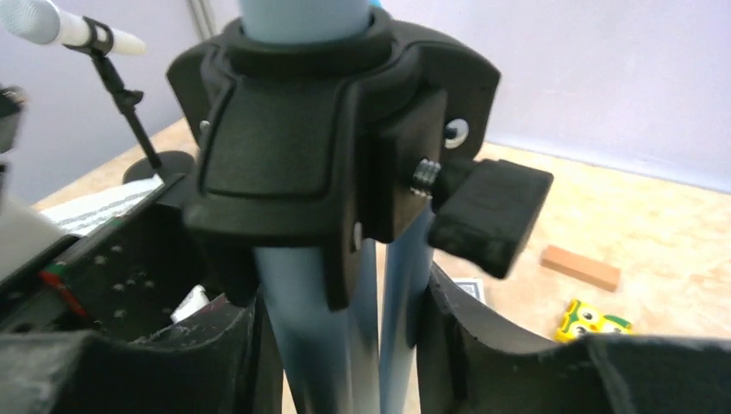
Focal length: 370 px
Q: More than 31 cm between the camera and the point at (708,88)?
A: Yes
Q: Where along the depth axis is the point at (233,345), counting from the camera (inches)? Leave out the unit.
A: 2.7
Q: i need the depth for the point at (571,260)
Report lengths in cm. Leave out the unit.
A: 41.5
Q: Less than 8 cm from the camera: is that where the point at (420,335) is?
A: No
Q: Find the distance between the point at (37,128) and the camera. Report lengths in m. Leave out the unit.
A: 0.594
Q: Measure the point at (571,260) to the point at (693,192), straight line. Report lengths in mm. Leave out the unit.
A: 244
